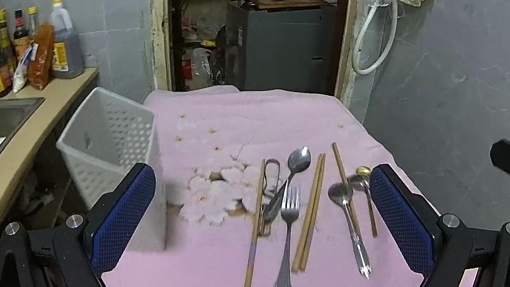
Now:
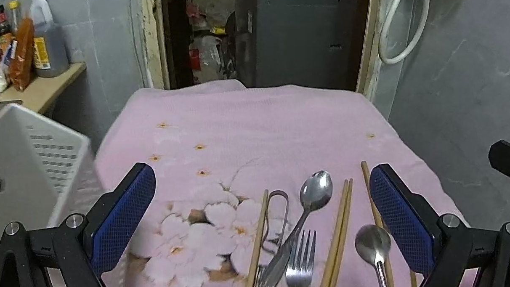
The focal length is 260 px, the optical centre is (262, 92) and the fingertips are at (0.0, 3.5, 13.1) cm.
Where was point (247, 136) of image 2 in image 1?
[247, 124]
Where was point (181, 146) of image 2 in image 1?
[198, 131]
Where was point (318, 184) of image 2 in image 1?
[300, 154]
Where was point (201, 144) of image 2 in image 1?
[213, 130]
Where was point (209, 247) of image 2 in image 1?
[226, 195]
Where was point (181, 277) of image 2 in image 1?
[208, 215]
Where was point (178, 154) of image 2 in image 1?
[196, 136]
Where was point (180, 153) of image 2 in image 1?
[198, 136]
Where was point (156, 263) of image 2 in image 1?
[188, 208]
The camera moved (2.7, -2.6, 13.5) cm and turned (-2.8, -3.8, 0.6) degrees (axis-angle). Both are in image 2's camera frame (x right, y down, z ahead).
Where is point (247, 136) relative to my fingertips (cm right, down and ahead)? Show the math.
In image 1: (247, 124)
Lens distortion: small
With the camera's turn undone = (247, 124) rotated by (2.8, 3.8, -0.6) degrees = (265, 111)
Shift in y = 111 - 136 = -25 px
Pixels from centre = 111 - 92 = 19 px
Depth = (focal length * move down - pixels from centre * move ahead) / shift = (260 * (-2.6) - 19 * 13.5) / (-25) = (-676 - 256.5) / (-25) = -932.5 / (-25) = 37.3 cm
Right of the camera ≈ -2.2 cm
Down from the camera ≈ 6.5 cm
Offset = (right, down, depth) - fingertips = (-2.2, 6.5, 37.3) - (0.0, 3.5, 13.1) = (-2.2, 3.0, 24.2) cm
Between the fingers? no
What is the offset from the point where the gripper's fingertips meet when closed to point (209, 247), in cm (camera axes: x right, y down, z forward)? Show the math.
In image 1: (226, 195)
Lens distortion: too large to triangulate
Depth ≈ 22.6 cm
Right of the camera ≈ -5.4 cm
Down from the camera ≈ 15.8 cm
Offset = (right, down, depth) - fingertips = (-5.4, 15.8, 22.6) - (0.0, 3.5, 13.1) = (-5.4, 12.3, 9.5) cm
Between the fingers? no
